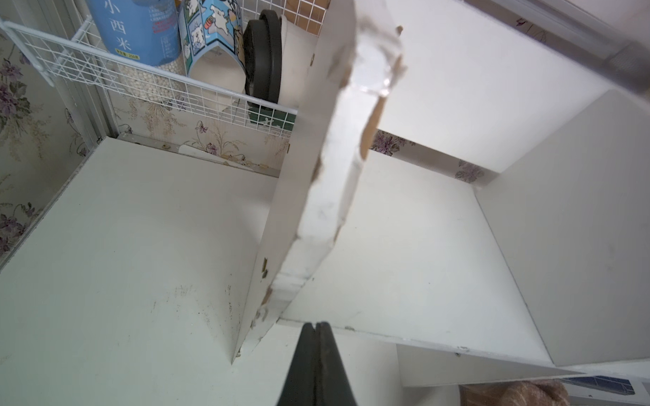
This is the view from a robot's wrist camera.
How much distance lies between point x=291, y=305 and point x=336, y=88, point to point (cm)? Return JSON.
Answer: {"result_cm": 10.3}
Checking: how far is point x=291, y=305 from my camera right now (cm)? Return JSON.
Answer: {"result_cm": 12.2}
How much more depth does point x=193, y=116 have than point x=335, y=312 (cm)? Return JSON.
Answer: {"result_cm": 31.0}
